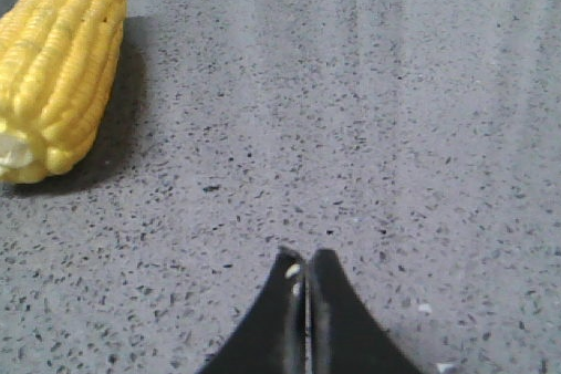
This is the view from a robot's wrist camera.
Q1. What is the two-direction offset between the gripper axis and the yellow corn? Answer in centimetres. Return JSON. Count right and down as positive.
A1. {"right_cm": -9.2, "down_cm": -2.0}

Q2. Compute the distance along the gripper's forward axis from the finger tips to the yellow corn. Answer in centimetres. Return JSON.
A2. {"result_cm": 8.0}

